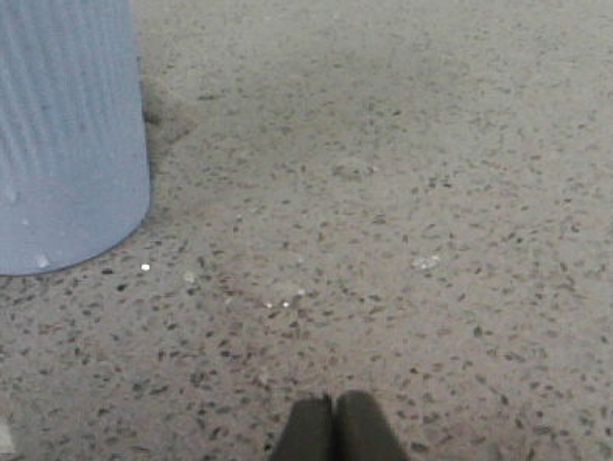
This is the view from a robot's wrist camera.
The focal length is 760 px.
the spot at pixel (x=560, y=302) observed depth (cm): 18
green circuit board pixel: Not visible
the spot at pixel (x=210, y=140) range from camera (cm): 26
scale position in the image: Not visible
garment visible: 0
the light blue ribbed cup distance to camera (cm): 17
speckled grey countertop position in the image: (x=461, y=200)
